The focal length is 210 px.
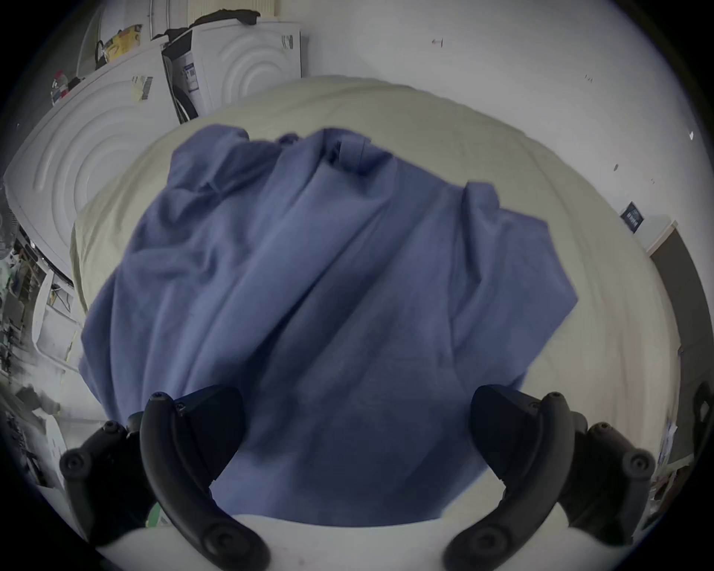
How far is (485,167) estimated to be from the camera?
0.582 feet

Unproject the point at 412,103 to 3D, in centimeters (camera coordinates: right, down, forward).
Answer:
(9.5, -31.5, 26.4)

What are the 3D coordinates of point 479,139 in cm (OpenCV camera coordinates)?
(17.0, -20.4, 21.5)

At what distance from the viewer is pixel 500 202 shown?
6.01 inches

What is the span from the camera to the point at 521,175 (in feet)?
0.598

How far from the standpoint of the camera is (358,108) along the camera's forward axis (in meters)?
0.231

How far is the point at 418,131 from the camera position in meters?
0.203

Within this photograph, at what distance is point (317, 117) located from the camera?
21.8 cm

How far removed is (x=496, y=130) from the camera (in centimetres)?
25.3

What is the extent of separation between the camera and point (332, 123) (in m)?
0.208

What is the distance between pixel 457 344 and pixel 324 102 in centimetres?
36.7

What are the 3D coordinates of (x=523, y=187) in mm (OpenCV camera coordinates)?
(185, -111, 170)

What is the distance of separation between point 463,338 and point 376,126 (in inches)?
9.46

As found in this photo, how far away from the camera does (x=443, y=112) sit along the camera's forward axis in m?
0.255
